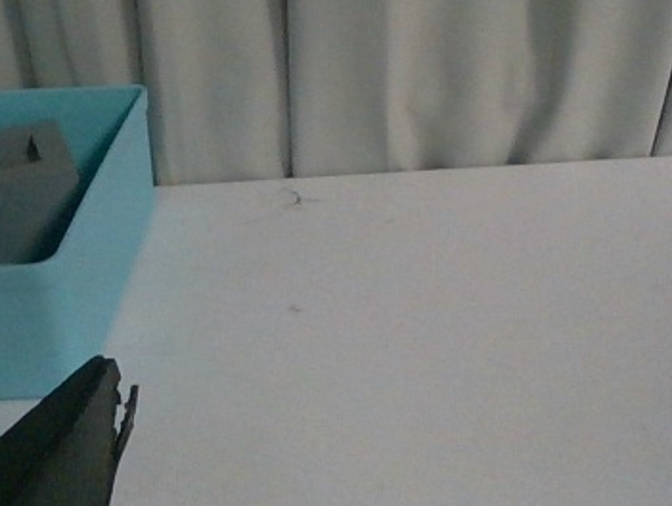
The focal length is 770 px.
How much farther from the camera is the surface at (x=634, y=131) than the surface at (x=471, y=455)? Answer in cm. 23.2cm
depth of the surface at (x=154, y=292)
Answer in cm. 54.2cm
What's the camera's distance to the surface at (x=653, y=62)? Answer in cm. 60.7cm
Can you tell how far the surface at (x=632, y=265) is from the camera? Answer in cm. 55.2cm
